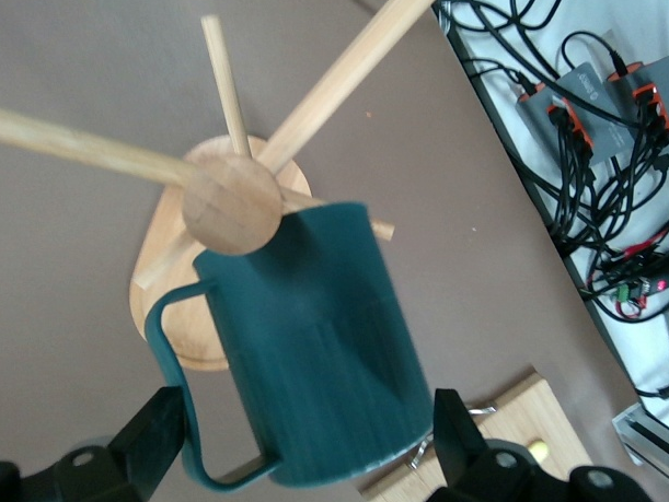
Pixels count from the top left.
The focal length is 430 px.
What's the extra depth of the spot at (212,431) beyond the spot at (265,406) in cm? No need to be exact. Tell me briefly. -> 28 centimetres.
